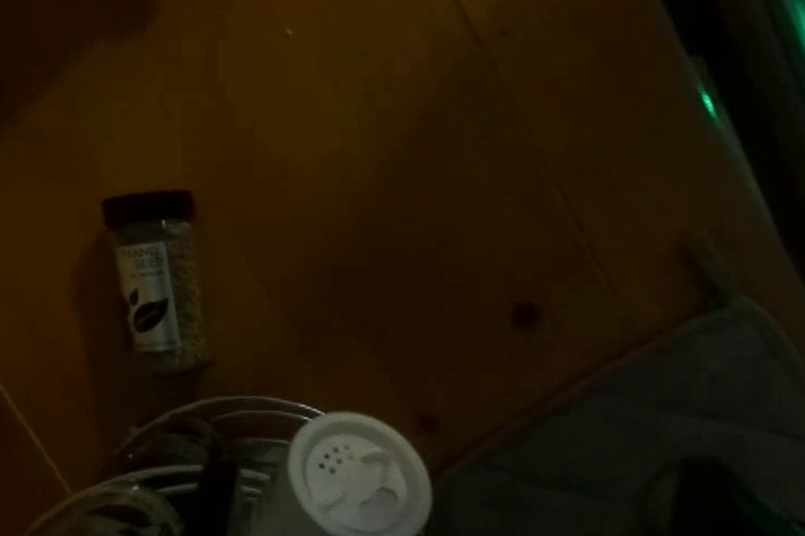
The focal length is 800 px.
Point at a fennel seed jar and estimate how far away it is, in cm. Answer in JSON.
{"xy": [162, 284], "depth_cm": 38.6}
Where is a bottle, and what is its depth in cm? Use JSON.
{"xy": [360, 481], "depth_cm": 21.2}
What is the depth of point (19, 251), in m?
0.430
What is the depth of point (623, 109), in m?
0.396
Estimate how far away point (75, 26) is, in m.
0.407
